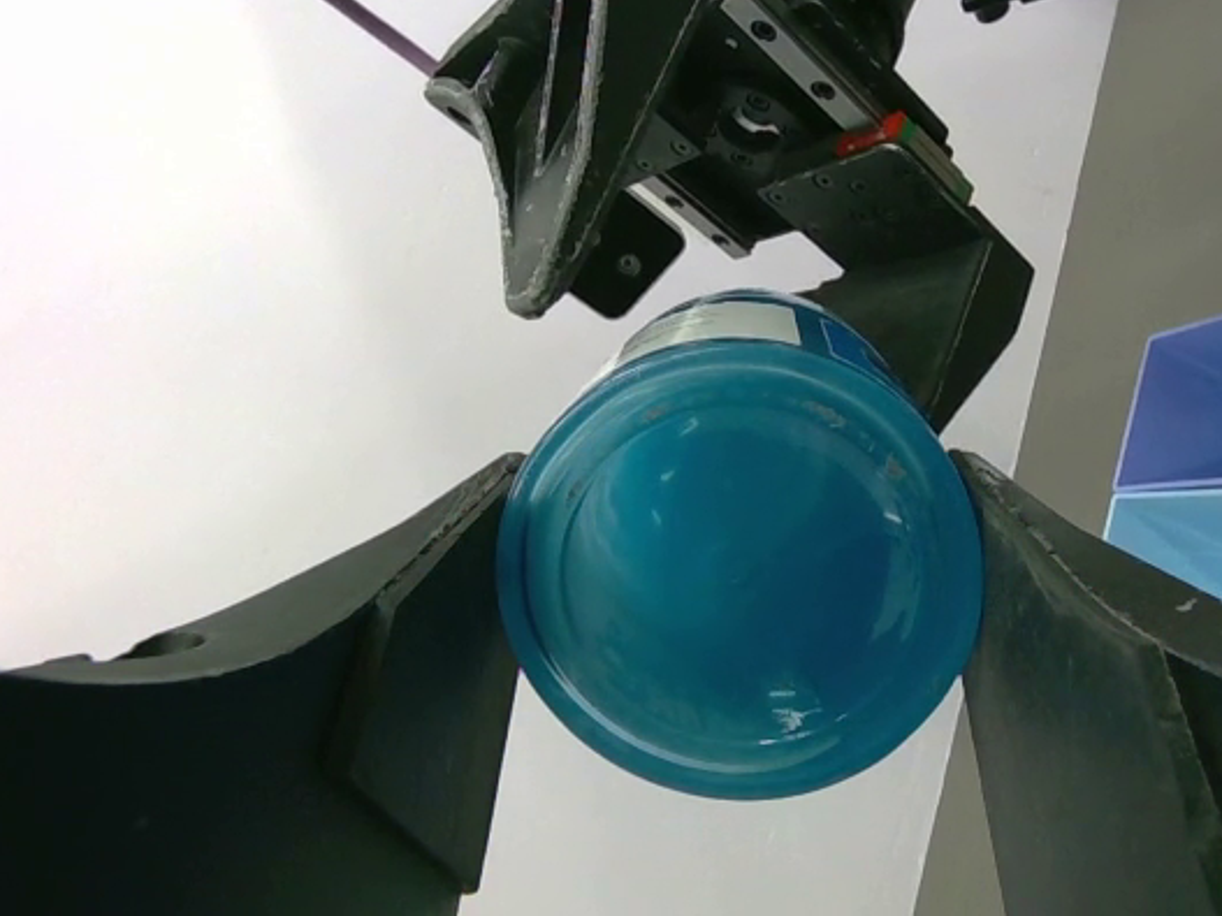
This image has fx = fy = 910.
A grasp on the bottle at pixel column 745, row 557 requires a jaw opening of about 6.2cm.
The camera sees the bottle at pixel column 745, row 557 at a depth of 11.8cm.
